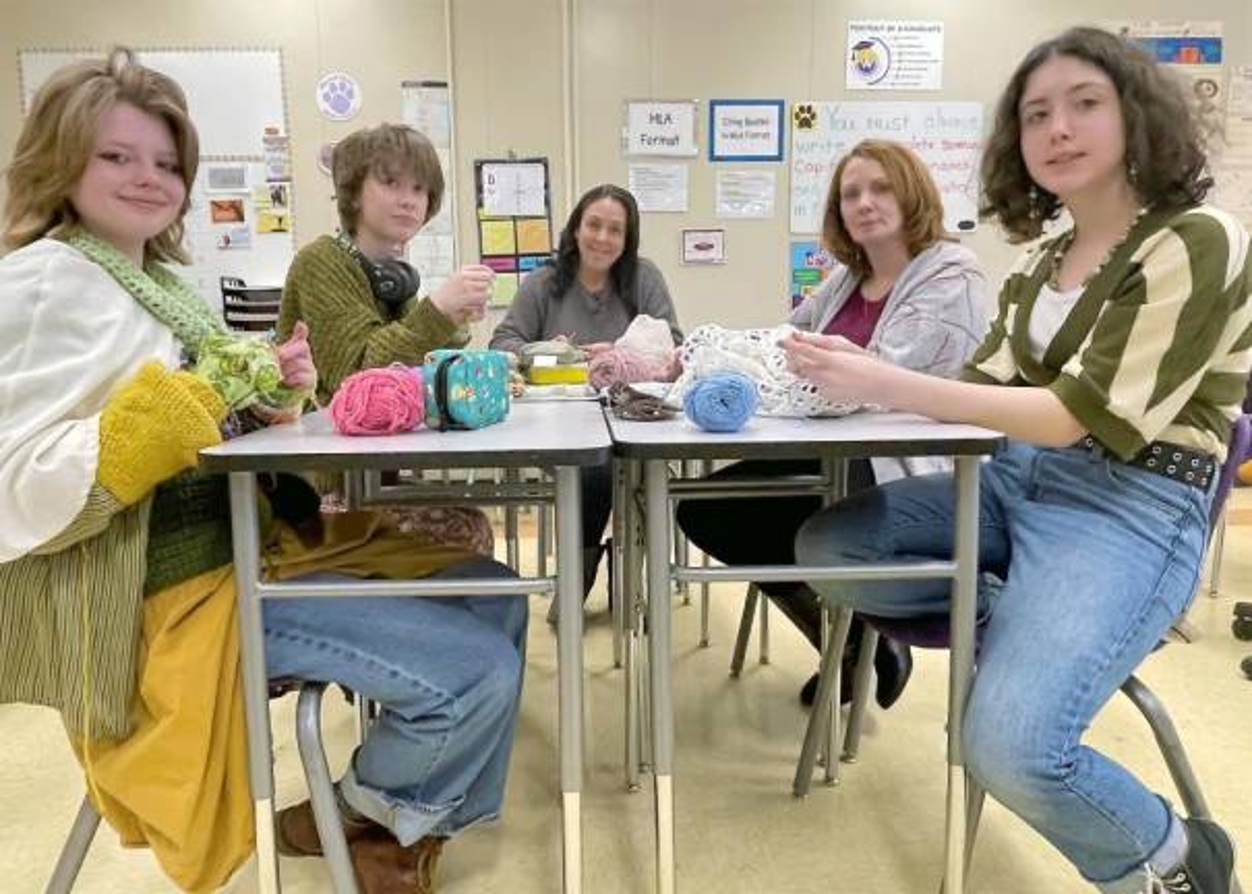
The true width of the brown leather boot at pixel x=305, y=830 is 0.10 m.
The yellow crocheted item at pixel x=156, y=431 is roughly 0.19 m across.
